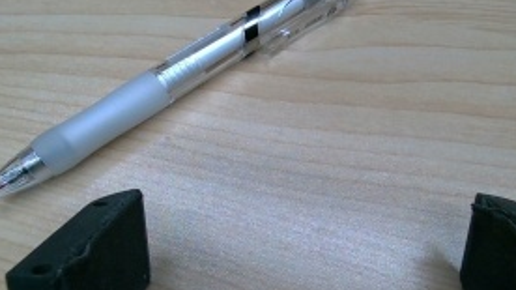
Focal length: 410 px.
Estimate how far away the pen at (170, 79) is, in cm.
12.2
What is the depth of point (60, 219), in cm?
10.8
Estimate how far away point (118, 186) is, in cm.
11.3
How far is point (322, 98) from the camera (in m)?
0.128
